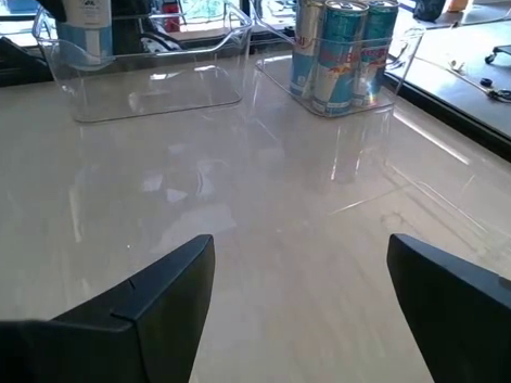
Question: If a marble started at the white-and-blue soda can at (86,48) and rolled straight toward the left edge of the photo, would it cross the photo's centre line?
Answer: no

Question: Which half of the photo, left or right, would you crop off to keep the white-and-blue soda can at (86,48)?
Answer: right

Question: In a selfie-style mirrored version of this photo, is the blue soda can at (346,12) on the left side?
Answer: yes

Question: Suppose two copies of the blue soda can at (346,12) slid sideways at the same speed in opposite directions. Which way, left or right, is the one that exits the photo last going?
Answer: left

